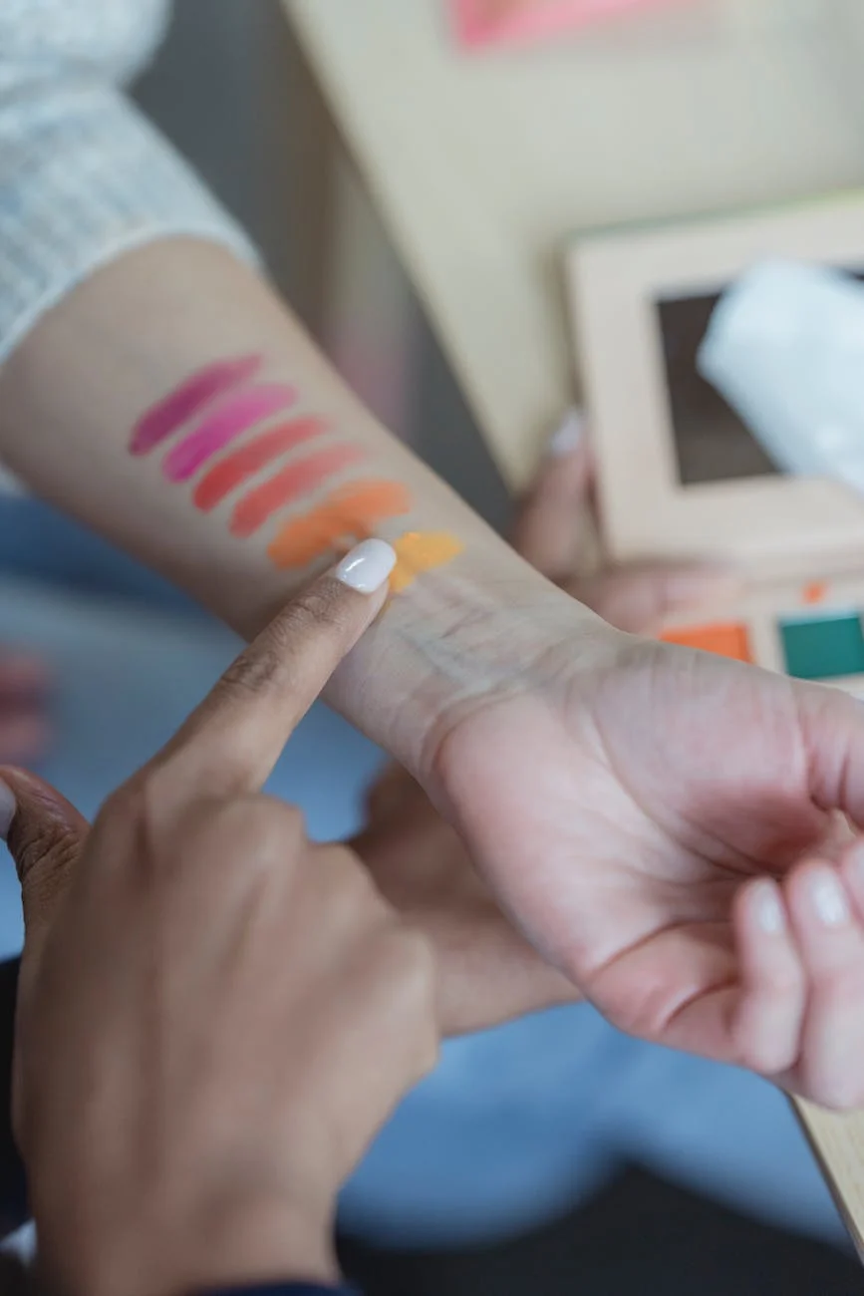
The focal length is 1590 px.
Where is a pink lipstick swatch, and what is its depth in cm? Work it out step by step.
Location: (225, 427)
Edges: (163, 472), (285, 385)
Apparent size = sqrt((285 - 163)^2 + (472 - 385)^2) = 150 px
Physical size: about 3.3 cm
Distance = focal length * physical size / apparent size = 1590 * 3.3 / 150 = 35.0 cm
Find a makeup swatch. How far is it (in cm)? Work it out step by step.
Location: (338, 521)
Edges: (270, 557), (407, 487)
Apparent size = sqrt((407 - 270)^2 + (557 - 487)^2) = 154 px
Physical size: about 3.4 cm
Distance = focal length * physical size / apparent size = 1590 * 3.4 / 154 = 35.1 cm
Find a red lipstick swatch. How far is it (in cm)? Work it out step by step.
Location: (290, 487)
Edges: (231, 525), (358, 446)
Apparent size = sqrt((358 - 231)^2 + (525 - 446)^2) = 150 px
Physical size: about 3.3 cm
Distance = focal length * physical size / apparent size = 1590 * 3.3 / 150 = 35.0 cm
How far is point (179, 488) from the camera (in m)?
0.356
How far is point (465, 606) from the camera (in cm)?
33.6
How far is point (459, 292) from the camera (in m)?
0.393
